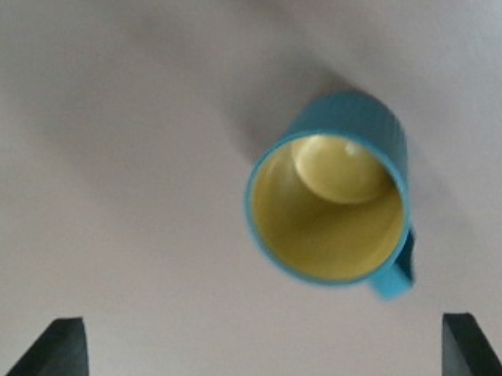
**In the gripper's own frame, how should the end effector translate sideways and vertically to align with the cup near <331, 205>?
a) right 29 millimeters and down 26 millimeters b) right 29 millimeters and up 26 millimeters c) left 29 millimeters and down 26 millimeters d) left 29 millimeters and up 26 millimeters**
a

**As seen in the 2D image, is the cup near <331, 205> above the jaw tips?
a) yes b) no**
a

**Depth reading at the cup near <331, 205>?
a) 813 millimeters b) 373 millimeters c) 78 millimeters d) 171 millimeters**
b

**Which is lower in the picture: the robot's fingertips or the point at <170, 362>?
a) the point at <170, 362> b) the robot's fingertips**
a

